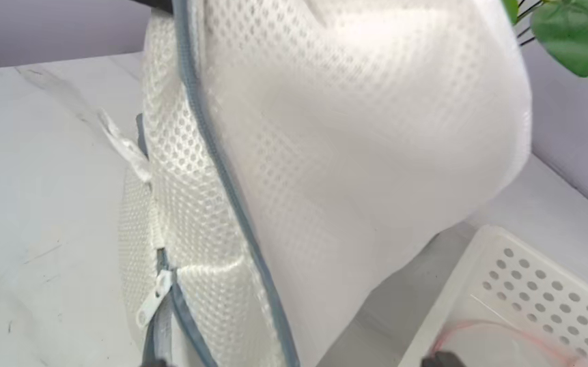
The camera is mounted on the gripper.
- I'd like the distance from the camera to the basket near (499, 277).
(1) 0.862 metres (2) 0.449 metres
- (2)
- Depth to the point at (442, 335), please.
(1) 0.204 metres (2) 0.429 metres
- (2)
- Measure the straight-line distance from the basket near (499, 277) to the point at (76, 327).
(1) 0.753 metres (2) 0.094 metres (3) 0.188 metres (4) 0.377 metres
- (4)
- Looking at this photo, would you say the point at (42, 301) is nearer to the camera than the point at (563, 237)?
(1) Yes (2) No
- (1)
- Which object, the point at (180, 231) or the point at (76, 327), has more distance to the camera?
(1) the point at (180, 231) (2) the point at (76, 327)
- (2)
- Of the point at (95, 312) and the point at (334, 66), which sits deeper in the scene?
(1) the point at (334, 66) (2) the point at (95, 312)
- (2)
